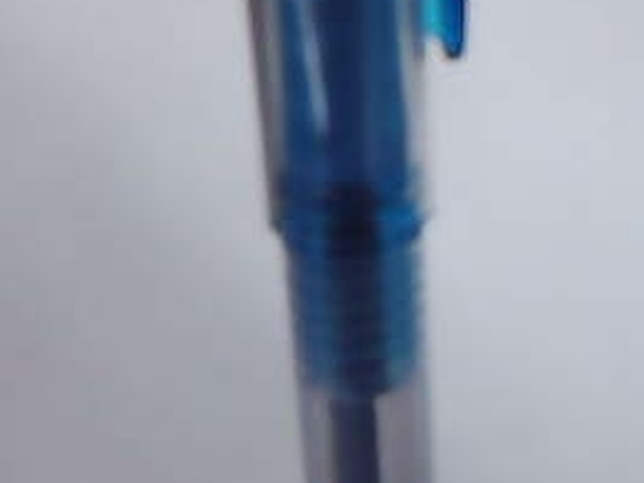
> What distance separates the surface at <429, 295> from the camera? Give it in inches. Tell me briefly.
The surface at <429, 295> lies at roughly 15.4 inches from the camera.
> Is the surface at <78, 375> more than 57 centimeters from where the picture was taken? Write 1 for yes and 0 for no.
0
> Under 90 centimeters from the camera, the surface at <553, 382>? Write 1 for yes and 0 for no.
1
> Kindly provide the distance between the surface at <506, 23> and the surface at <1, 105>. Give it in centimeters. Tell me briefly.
The distance from the surface at <506, 23> to the surface at <1, 105> is 20.6 centimeters.
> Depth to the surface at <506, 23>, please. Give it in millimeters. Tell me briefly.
Relative to the camera, the surface at <506, 23> sits at a depth of 401 millimeters.
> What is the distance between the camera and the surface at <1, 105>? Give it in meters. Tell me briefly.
Relative to the camera, the surface at <1, 105> sits at a depth of 0.469 meters.
